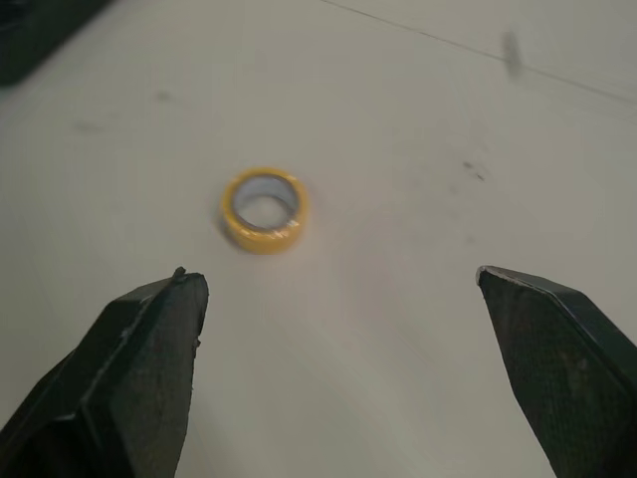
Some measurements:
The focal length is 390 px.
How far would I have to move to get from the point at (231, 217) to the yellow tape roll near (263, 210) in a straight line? Close to 1.0 inches.
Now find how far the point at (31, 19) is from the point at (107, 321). Close to 11.0 inches.
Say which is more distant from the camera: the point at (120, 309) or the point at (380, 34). The point at (380, 34) is further away.
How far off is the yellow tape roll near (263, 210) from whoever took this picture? Close to 9.0 inches.
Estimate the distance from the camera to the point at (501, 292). Its depth is about 3.5 inches.
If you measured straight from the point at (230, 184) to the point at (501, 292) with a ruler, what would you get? Roughly 6.3 inches in a straight line.
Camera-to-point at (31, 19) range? About 9.9 inches.
